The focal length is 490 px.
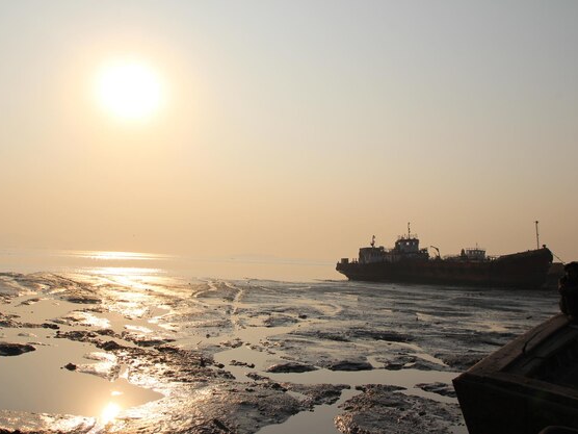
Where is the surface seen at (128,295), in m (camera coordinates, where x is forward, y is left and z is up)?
(30.30, 9.81, -4.78)

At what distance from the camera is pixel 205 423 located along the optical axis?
7589mm

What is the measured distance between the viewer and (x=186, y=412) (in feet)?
26.4

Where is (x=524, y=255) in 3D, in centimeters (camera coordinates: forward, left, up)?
(5133, -2487, -408)

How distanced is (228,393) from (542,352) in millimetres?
5432

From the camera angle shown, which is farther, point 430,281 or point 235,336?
point 430,281

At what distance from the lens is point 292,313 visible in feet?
78.0

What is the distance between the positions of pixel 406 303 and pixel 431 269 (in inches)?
1110

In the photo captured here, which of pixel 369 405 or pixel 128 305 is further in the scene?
pixel 128 305

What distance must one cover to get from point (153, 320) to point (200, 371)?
30.6 ft

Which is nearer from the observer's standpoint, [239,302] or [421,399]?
[421,399]

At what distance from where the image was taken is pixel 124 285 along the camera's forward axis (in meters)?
37.7

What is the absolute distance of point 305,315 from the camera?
22986mm

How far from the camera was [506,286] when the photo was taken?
52.2 meters

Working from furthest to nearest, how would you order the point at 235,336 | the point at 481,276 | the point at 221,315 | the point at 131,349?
the point at 481,276, the point at 221,315, the point at 235,336, the point at 131,349

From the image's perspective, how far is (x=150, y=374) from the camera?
1061cm

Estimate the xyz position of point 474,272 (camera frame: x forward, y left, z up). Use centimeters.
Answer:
(5452, -2077, -619)

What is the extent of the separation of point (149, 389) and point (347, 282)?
5631 cm

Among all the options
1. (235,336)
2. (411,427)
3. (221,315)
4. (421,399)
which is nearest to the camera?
(411,427)

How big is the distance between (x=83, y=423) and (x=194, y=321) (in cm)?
1231

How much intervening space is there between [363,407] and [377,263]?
193 feet

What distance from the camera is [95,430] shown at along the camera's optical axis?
716 centimetres

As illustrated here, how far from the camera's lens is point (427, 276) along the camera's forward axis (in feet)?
193
